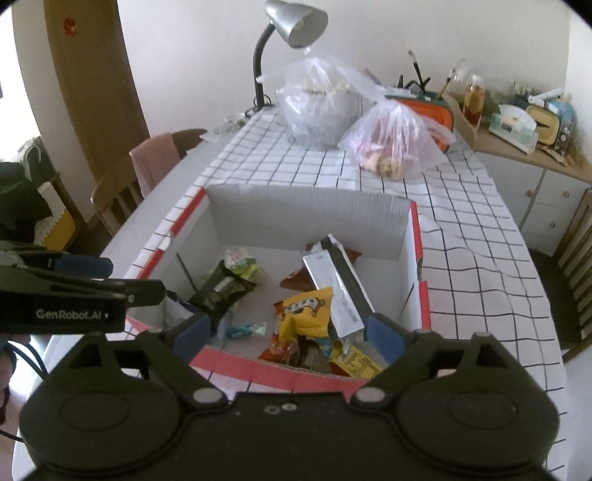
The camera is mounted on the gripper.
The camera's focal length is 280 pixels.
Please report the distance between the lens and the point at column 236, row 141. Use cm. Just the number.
69
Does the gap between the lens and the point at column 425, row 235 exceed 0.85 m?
No.
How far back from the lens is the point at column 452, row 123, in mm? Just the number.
490
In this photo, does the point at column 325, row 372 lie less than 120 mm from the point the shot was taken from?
No.
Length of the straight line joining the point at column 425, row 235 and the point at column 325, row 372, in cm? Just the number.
28
